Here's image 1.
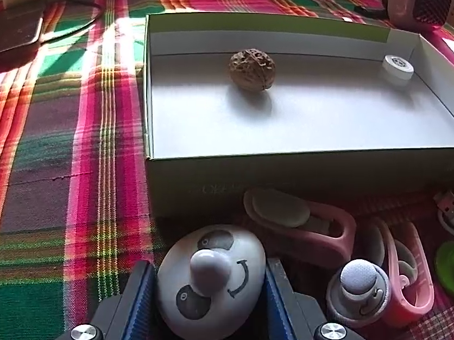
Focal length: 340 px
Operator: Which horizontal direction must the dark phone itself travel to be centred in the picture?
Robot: right
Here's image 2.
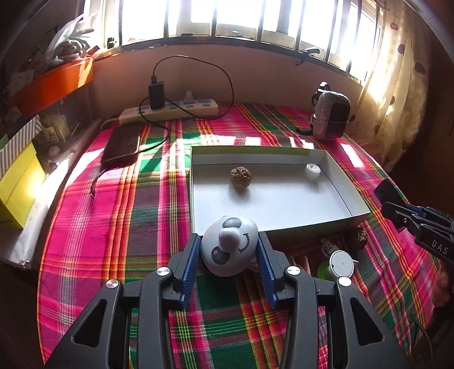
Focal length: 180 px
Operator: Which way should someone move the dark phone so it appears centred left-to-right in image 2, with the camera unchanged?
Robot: right
